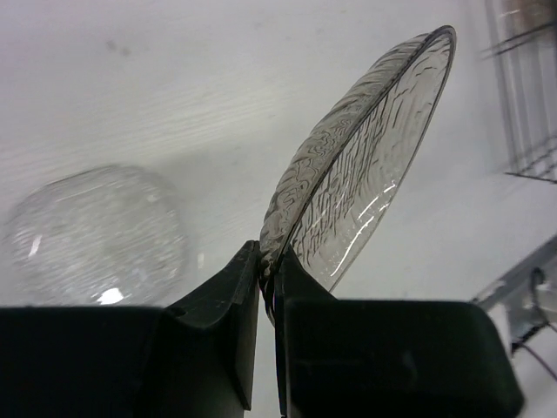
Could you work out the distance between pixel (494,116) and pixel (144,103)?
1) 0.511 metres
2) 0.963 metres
1
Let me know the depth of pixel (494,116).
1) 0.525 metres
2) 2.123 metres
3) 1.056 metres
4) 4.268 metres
1
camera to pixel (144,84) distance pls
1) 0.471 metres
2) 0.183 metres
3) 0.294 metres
3
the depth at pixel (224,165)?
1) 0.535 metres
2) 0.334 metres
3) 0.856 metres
2
